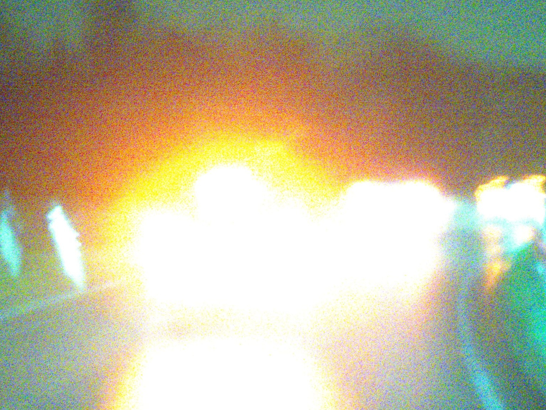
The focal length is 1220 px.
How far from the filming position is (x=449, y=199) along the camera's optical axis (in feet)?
98.5

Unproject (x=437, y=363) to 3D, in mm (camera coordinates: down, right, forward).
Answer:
(1347, 1415, 10482)

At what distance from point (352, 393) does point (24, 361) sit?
307 centimetres

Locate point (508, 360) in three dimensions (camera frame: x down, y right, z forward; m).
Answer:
(1.29, 1.97, 10.21)

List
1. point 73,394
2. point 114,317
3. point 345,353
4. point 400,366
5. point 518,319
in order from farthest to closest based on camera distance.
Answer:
1. point 114,317
2. point 518,319
3. point 345,353
4. point 400,366
5. point 73,394

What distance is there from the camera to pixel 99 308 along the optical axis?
46.7 ft

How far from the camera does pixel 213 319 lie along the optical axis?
38.9 ft

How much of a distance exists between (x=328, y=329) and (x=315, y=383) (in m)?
2.82

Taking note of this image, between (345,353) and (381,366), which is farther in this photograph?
(345,353)

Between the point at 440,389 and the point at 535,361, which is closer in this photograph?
the point at 440,389

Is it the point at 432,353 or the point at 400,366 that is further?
the point at 432,353

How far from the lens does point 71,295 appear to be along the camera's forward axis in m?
15.7

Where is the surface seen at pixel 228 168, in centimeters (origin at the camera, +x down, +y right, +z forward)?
(-35, -43, 1192)

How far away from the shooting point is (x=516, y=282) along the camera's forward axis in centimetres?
1713

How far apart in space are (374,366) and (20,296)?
7148mm

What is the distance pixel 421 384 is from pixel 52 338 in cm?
413

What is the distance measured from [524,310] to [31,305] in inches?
228

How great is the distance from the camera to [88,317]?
13661 mm

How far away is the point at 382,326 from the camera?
501 inches

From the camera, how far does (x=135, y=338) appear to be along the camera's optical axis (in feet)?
38.8

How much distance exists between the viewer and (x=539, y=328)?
12121mm

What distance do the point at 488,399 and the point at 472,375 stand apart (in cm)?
95

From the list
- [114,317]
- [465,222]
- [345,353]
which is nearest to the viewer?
[345,353]
